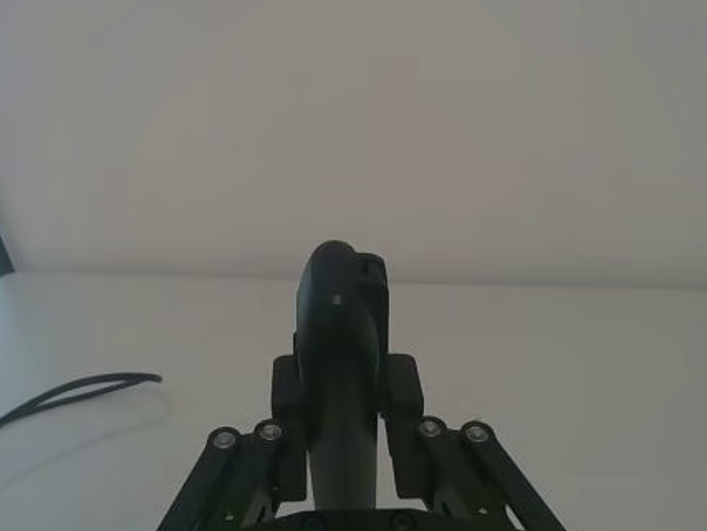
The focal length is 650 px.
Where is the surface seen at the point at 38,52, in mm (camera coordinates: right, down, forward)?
(-361, -245, 714)

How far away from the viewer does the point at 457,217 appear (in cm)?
65.3

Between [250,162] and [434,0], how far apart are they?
258 mm

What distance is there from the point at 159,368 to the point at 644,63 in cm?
49.5

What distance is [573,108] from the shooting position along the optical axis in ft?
1.855

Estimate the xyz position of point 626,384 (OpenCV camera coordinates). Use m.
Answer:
(0.198, 0.086, 0.487)

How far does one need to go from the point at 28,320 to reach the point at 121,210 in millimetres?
169

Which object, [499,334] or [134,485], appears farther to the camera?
[499,334]

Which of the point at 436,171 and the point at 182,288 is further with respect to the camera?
the point at 182,288

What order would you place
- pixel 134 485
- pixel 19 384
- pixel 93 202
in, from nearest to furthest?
pixel 134 485
pixel 19 384
pixel 93 202

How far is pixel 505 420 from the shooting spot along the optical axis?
1.529 ft

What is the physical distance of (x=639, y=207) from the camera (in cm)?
59.0

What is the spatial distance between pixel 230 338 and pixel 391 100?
27.5 centimetres

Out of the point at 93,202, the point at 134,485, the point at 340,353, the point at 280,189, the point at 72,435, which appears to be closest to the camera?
the point at 340,353

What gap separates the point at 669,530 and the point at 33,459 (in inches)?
17.60

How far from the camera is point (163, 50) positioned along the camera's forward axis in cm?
66.3

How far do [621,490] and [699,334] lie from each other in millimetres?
186

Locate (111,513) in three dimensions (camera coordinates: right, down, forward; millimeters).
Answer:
(-166, 171, 443)

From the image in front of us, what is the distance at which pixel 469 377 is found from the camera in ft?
1.681

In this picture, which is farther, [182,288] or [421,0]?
[182,288]

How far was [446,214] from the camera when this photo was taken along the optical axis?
2.147 ft

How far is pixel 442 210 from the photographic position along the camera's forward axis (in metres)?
0.654

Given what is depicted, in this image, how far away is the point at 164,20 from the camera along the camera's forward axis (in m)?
0.646
